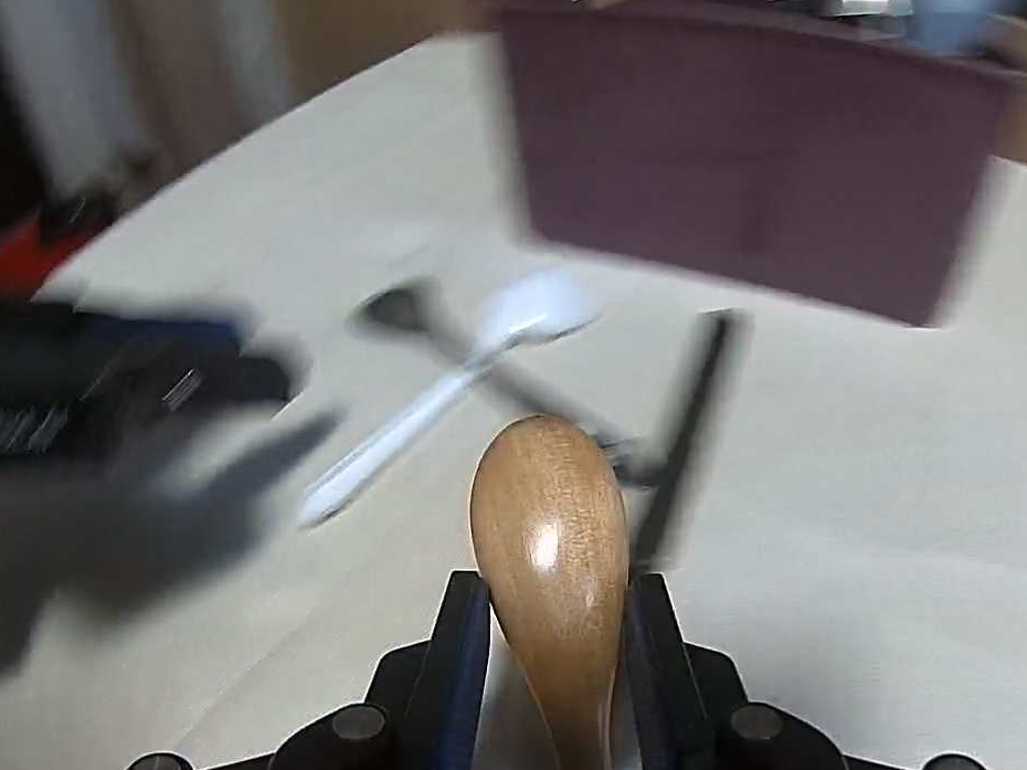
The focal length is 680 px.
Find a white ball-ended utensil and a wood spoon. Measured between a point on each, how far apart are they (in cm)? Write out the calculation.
White ball-ended utensil: pixel (540, 305), depth ≈ 23.6 cm
Wood spoon: pixel (547, 509), depth ≈ 12.5 cm
Gap in the image plane ≈ 5.6 cm
Depth gap = 23.6 - 12.5 = 11.1 cm
Straight-line distance = √(gap in the image plane² + depth gap²) = √(5.6² + 11.1²) = 12.4 cm
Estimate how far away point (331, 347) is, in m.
0.242
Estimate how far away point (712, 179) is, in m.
0.223
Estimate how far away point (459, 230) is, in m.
0.286
